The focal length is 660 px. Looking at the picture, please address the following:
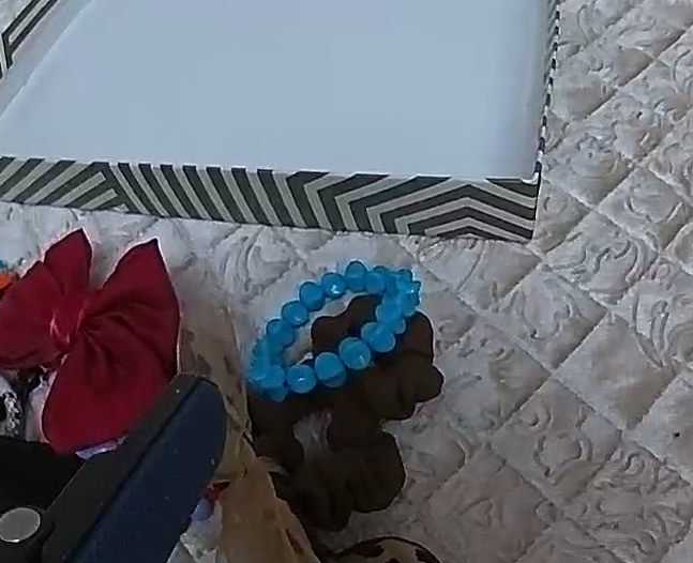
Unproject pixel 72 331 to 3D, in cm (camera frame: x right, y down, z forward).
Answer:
(-10.3, 2.1, 23.3)

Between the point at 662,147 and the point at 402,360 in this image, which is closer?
the point at 402,360

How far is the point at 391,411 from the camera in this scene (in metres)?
0.208

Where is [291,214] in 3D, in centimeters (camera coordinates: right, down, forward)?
(-2.3, -2.7, 27.2)

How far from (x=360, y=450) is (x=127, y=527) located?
128 mm

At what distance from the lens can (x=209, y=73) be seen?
35.2 centimetres

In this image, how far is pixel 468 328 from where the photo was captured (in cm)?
23.8

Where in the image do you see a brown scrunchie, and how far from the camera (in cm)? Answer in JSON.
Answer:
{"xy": [340, 453], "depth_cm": 20.4}

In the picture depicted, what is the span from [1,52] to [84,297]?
0.231 meters

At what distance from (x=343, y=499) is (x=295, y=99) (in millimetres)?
205

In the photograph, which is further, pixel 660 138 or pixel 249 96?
pixel 249 96

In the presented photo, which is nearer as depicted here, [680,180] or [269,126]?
[680,180]

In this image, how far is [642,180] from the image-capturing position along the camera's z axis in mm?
260

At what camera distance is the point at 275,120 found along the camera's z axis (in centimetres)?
31.9

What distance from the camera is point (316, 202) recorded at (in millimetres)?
261

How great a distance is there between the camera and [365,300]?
9.34 inches

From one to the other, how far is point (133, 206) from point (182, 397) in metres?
0.211

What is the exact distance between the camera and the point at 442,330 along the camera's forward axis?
0.239 m
